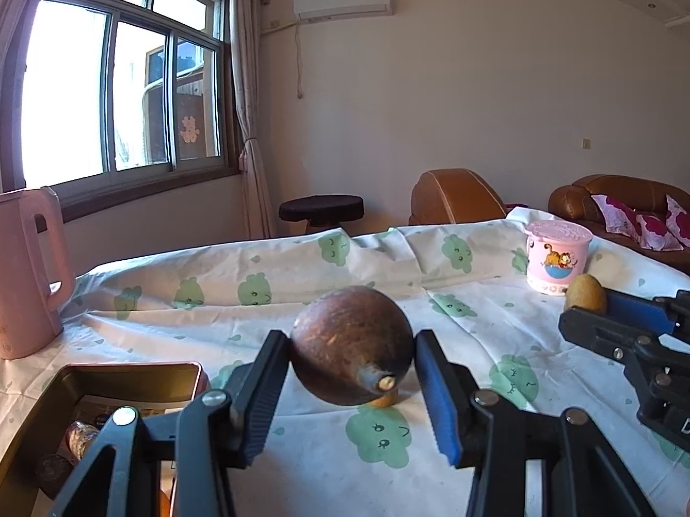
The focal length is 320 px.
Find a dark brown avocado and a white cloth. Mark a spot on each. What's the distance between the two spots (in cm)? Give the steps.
Dark brown avocado: pixel (352, 351), depth ≈ 10.0 cm
White cloth: pixel (339, 487), depth ≈ 15.2 cm
Offset across the image ≈ 10.7 cm
Depth offset = 15.2 - 10.0 = 5.2 cm
Total distance = √(offset across the image² + depth offset²) = √(10.7² + 5.2²) = 11.9 cm
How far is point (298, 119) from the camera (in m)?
2.38
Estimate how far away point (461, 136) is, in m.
2.25
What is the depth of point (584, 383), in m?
0.20
